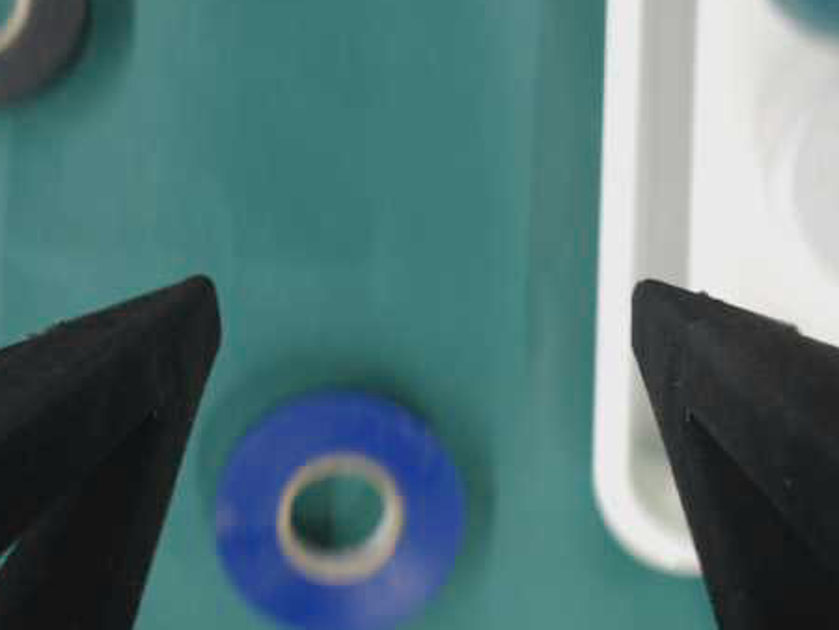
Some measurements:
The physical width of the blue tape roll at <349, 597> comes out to 7.4 centimeters.
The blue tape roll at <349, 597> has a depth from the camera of 36.4 centimeters.
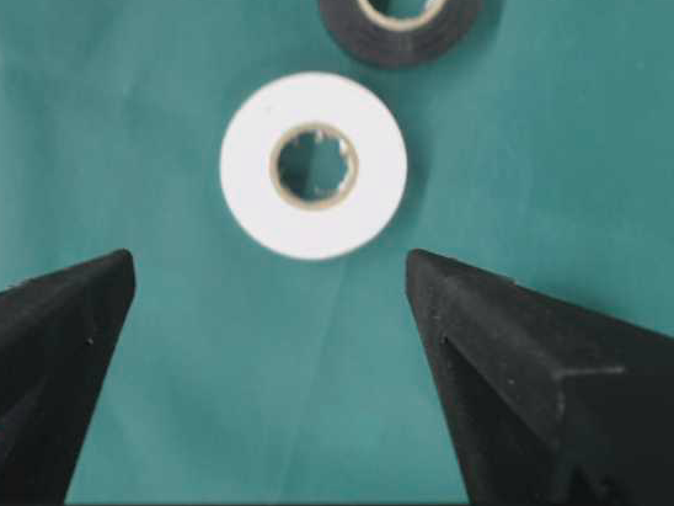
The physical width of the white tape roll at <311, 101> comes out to 7.4 centimeters.
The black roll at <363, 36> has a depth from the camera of 31.2 centimeters.
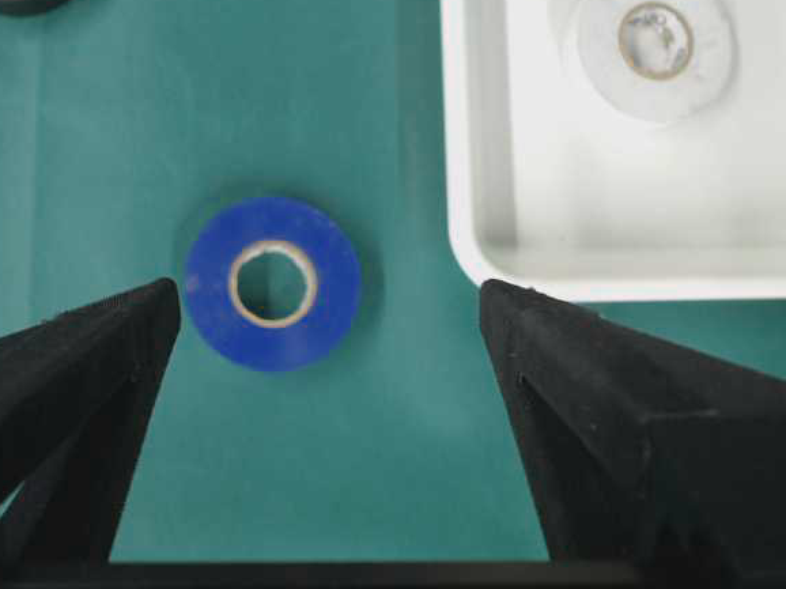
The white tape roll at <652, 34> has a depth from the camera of 41.7 centimeters.
